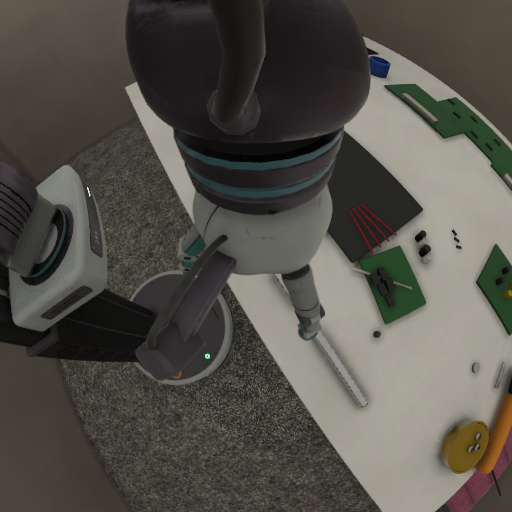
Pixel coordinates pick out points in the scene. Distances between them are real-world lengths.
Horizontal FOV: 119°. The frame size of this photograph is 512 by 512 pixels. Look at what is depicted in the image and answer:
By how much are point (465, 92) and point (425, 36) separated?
484 mm

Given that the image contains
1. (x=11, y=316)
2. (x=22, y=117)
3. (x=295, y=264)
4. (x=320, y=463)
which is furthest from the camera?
(x=22, y=117)

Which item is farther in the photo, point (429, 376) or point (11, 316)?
point (429, 376)

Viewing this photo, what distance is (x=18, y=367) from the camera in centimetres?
78.0

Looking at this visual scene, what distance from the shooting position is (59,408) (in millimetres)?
902

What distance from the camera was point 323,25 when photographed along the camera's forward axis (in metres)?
0.028

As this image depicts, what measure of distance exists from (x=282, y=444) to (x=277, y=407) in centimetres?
20.8

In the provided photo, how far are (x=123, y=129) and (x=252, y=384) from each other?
2366 mm

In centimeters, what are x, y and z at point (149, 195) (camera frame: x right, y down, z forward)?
(-73.4, -41.7, 156.2)

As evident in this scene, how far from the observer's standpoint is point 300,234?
4.04 inches

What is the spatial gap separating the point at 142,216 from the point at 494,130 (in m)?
2.238

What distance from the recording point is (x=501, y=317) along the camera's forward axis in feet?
1.438

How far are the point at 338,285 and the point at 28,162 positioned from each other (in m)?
2.702

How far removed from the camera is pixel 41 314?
27.5 cm

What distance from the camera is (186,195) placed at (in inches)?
24.82

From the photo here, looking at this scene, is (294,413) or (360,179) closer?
(360,179)

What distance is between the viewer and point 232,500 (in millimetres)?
835

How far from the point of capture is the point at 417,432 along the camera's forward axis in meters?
0.373

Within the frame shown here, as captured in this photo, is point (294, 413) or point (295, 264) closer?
point (295, 264)

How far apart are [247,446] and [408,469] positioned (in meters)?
0.871

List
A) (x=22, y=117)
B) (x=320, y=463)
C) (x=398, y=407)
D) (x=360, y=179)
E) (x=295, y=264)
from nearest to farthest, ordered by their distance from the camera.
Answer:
(x=295, y=264)
(x=398, y=407)
(x=360, y=179)
(x=320, y=463)
(x=22, y=117)

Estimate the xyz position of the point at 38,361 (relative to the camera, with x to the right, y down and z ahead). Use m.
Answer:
(-1.282, 0.622, 0.960)

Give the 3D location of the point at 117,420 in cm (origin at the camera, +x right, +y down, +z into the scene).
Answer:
(-77.3, 91.8, 101.3)
